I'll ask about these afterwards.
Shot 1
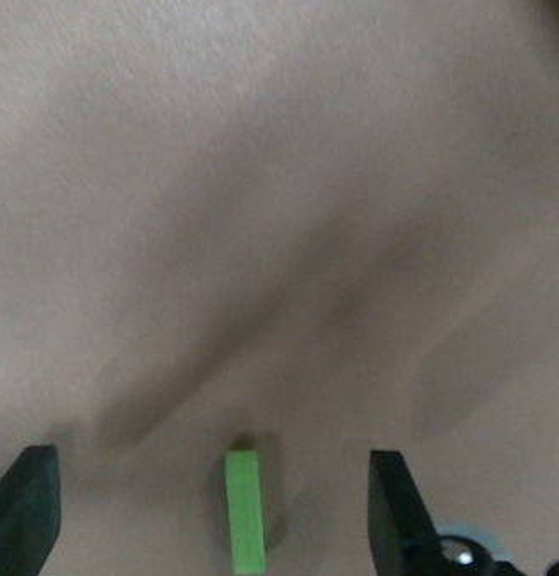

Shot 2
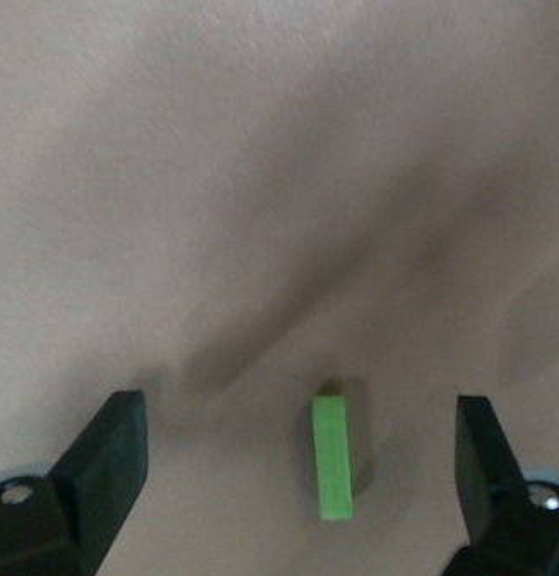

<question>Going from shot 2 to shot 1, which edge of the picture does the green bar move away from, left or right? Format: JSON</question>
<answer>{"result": "right"}</answer>
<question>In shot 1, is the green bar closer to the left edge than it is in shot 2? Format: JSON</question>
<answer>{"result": "yes"}</answer>
